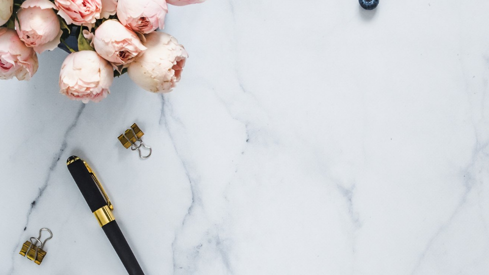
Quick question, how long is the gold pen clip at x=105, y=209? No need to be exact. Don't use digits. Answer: five centimetres
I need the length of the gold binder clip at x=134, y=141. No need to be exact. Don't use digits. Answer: three centimetres
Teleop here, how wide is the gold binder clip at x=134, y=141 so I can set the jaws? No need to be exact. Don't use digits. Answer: two centimetres
